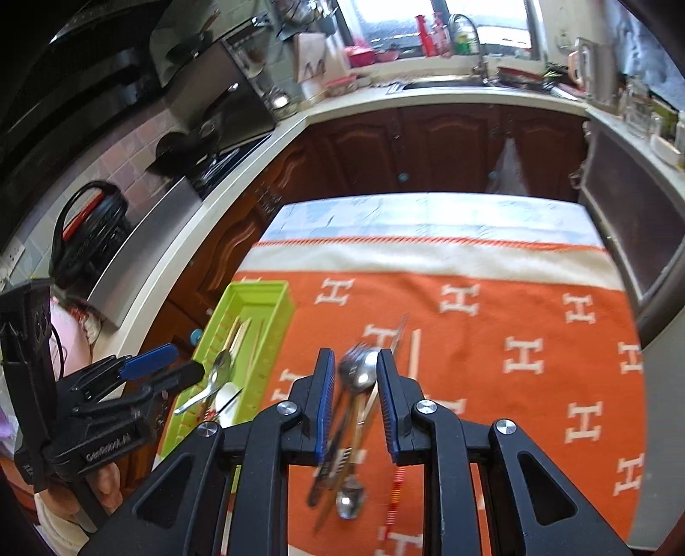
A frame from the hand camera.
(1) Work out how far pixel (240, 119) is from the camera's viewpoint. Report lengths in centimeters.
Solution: 77.5 cm.
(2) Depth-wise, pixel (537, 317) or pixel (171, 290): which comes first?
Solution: Pixel (537, 317).
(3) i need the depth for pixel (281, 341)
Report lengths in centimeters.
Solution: 34.8 cm.
